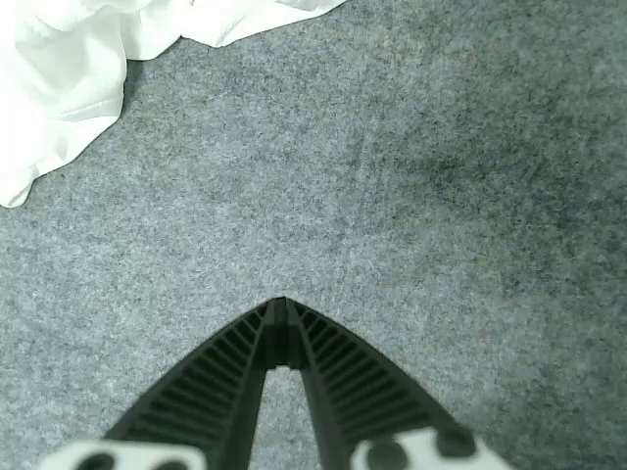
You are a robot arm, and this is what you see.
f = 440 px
**Question:** What is the distance between the camera and the white shirt seen at (79, 59)?
**Answer:** Depth: 19.0 cm.

**Question:** Give the depth of point (562, 56) relative to the camera.
**Answer:** It's about 19.6 cm away.

**Question:** Is point (153, 260) out past 38 cm from the camera? Return a boolean.
**Answer:** false

**Question:** Of point (199, 255) and point (398, 383), which one is farther from the camera?
**Answer:** I think point (199, 255).

**Question:** In this image, is point (503, 50) over 30 cm away from the camera? Return a boolean.
**Answer:** false

**Question:** i need the depth for point (451, 188)
**Answer:** Roughly 20.9 cm.

**Question:** Determine the distance from the white shirt seen at (79, 59) to point (153, 260).
**Answer:** About 9.8 cm, straight-line.

